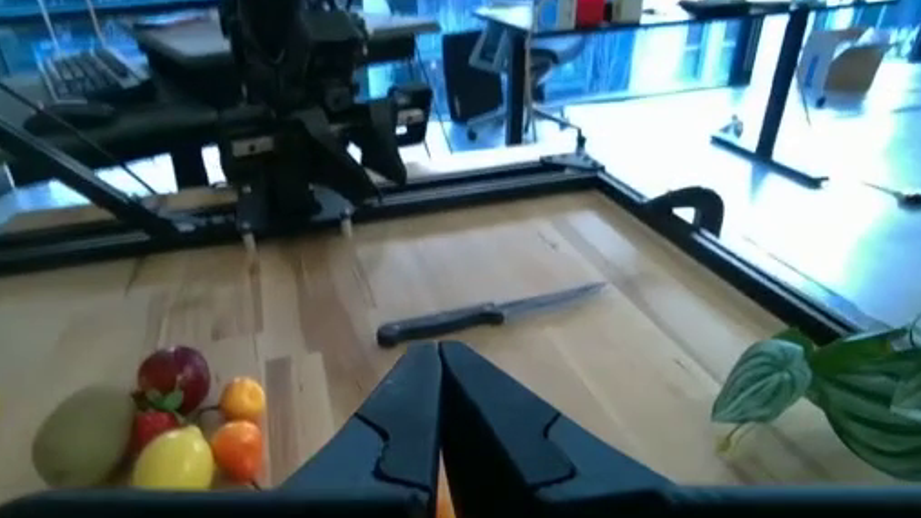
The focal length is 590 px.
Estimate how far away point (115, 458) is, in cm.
35.3
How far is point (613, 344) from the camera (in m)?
0.457
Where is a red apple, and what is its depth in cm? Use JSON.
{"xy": [173, 369], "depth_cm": 39.4}
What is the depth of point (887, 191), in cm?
255.3
